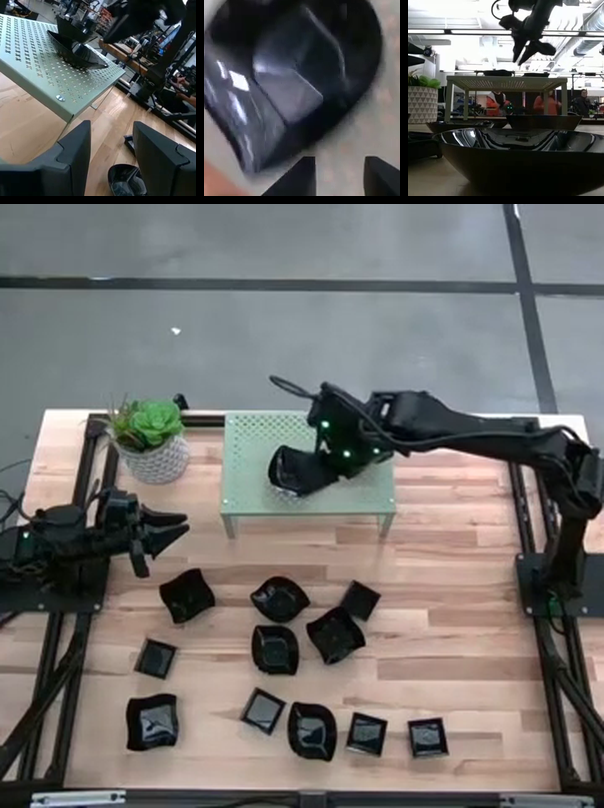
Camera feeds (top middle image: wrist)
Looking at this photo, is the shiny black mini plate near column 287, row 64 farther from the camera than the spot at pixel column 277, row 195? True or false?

True

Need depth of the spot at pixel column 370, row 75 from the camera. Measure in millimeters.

I'd estimate 136 millimeters.

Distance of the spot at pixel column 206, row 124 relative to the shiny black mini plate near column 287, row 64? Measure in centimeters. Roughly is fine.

About 7 centimeters.

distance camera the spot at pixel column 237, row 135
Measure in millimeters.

That's 147 millimeters.

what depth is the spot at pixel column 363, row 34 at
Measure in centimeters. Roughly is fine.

The camera is 14 centimeters from the spot at pixel column 363, row 34.

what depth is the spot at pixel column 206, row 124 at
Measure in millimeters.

Roughly 182 millimeters from the viewpoint.

